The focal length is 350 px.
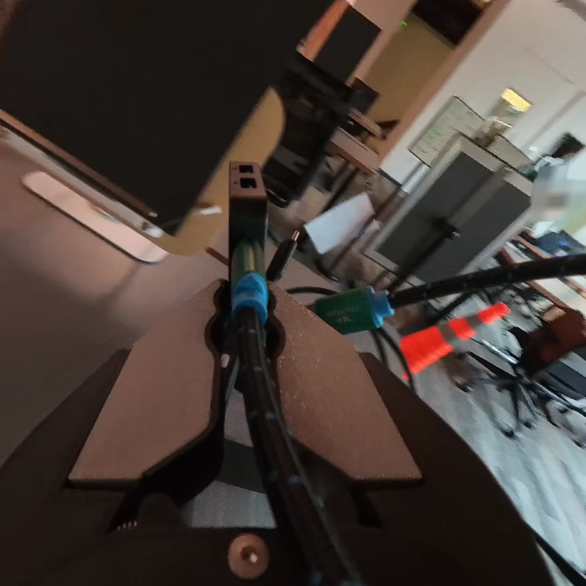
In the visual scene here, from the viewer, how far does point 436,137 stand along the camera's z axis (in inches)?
86.25

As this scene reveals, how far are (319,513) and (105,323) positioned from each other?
1.320ft

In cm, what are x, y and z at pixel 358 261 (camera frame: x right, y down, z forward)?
(55.2, -26.2, 320.0)

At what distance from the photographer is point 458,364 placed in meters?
2.830

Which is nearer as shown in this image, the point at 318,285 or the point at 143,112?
the point at 143,112

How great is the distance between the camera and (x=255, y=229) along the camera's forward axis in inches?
4.86

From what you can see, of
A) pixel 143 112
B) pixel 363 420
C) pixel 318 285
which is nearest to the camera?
pixel 363 420

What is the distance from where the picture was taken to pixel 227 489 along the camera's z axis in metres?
0.335

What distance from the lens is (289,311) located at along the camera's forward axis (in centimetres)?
11.3

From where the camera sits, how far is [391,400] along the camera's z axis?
83mm

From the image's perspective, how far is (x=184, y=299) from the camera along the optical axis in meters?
0.493

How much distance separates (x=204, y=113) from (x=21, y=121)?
214 mm

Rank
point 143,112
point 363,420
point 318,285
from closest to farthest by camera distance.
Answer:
point 363,420 < point 143,112 < point 318,285

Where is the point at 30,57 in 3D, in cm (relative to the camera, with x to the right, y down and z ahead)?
(-30.2, -26.8, 38.2)

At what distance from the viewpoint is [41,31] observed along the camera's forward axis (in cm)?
38.4

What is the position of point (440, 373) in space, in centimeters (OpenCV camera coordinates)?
(99.8, 57.4, 253.8)

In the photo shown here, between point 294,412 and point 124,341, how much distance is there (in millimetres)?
368

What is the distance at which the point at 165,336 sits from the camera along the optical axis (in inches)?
3.80

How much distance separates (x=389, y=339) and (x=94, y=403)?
2.318 ft

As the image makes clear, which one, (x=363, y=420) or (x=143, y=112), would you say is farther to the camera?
(x=143, y=112)

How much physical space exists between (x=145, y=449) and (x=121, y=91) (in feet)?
1.527

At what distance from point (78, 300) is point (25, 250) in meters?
0.094
